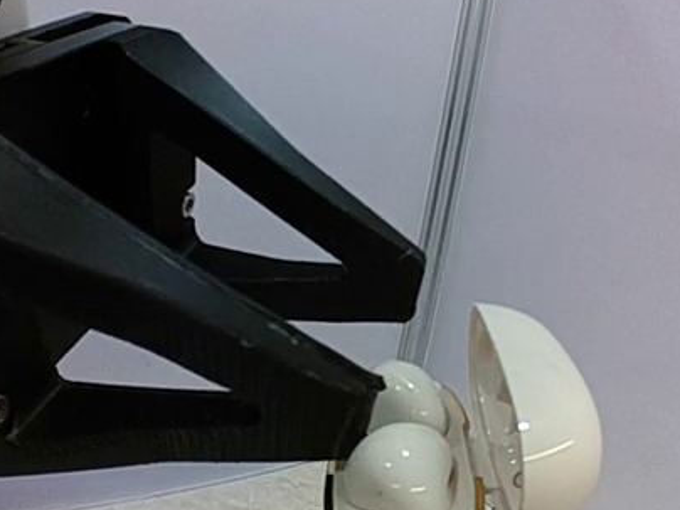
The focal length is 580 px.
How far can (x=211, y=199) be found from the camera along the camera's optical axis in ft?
2.074

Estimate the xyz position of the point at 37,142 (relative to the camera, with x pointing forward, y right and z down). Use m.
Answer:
(0.098, -0.058, -0.021)

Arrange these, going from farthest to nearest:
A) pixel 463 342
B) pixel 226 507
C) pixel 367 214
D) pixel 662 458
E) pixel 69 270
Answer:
pixel 463 342 → pixel 226 507 → pixel 662 458 → pixel 367 214 → pixel 69 270

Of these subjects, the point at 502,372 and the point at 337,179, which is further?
the point at 337,179

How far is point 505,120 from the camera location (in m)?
0.714

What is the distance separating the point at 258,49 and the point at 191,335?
0.585 metres

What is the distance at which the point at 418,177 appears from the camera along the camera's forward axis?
785 mm

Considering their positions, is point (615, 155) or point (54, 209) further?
point (615, 155)

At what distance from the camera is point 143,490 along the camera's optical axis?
2.121ft

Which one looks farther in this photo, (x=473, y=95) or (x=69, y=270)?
(x=473, y=95)

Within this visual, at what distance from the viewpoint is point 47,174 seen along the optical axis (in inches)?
2.94

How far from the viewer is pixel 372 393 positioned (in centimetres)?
8.2

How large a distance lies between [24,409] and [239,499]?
633mm

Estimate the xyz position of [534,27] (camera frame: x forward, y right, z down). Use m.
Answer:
(0.667, 0.245, -0.293)

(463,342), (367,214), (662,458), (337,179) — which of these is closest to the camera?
(367,214)

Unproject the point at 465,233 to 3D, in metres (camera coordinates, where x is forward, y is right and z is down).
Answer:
(0.781, 0.173, -0.030)

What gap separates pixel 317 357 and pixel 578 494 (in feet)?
0.131

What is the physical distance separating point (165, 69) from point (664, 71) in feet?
1.925

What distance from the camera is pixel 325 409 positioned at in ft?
0.255

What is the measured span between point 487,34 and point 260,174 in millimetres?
722

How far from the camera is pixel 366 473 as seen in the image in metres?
0.073

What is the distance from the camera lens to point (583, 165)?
621 mm

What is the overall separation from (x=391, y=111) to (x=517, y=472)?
0.695 metres
